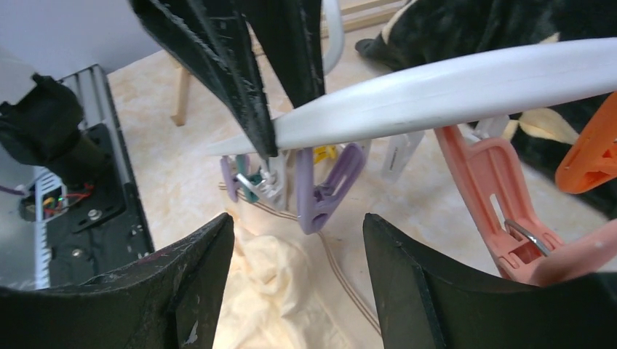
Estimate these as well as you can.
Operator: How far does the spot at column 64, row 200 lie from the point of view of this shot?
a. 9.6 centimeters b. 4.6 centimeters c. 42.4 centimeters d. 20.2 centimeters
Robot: c
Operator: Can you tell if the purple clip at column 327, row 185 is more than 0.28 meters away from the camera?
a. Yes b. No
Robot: b
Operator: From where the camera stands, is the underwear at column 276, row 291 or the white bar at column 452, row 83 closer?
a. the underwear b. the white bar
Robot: b
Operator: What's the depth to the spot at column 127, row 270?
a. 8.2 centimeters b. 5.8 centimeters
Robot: a
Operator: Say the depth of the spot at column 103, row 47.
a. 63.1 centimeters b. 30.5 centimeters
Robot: a
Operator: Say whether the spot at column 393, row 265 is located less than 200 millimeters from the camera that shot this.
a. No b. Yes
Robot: b
